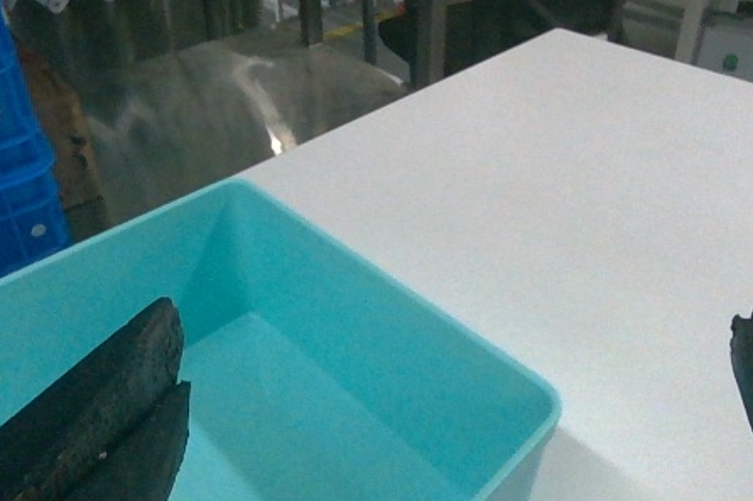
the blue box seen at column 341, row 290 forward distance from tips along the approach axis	19.9 cm
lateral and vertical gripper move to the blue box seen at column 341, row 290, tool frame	4.3 cm left, 17.6 cm down
